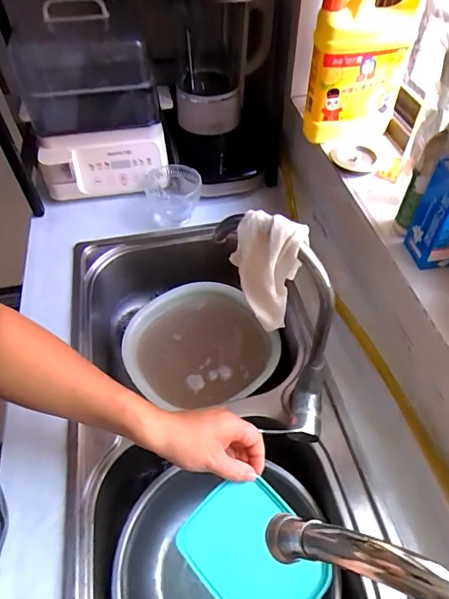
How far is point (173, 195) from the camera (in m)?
0.782
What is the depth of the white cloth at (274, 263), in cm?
42.8
